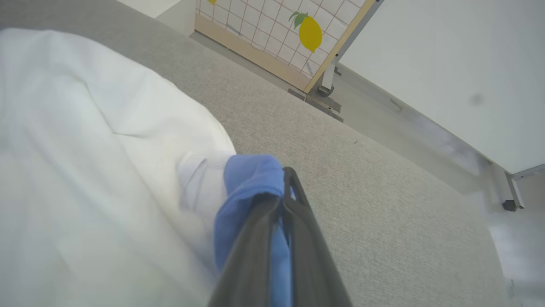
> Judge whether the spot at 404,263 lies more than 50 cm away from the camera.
No.
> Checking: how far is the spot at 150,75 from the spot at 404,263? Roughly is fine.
28 cm.
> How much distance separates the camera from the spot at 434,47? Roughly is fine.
67 cm.
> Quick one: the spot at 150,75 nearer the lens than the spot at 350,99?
Yes.
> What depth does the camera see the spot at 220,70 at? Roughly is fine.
24 cm.
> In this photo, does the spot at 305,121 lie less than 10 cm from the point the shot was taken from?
No.
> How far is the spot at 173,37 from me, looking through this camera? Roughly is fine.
23 cm.
